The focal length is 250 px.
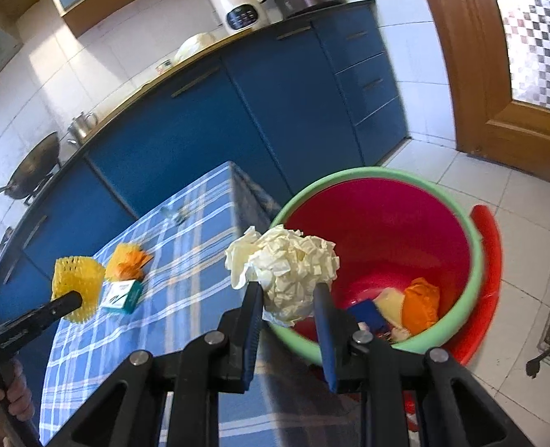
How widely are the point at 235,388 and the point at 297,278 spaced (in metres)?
0.062

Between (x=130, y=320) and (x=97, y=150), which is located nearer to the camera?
(x=130, y=320)

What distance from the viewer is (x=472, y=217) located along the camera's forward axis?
26.4 cm

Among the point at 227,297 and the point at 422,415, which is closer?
the point at 422,415

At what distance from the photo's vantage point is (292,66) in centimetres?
73.1

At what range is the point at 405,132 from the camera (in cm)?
116.3

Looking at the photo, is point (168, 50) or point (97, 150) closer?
point (97, 150)

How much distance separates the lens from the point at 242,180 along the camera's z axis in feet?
1.767

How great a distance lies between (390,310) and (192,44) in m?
1.068

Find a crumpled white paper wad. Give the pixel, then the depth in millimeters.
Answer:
(290, 266), 117 millimeters

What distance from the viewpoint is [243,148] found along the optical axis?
2.532ft

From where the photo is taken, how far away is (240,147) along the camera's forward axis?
76.5cm

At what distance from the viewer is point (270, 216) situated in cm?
60.8

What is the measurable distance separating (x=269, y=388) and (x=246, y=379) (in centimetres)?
12.4

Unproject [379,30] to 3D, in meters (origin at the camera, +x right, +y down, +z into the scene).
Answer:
(0.467, -0.894, 0.834)

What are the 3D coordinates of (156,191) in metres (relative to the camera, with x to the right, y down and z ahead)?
(-0.349, -0.093, 0.678)

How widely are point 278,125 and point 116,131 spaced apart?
1.685 ft

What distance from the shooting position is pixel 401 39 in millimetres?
798

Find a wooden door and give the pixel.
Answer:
[508, 47]
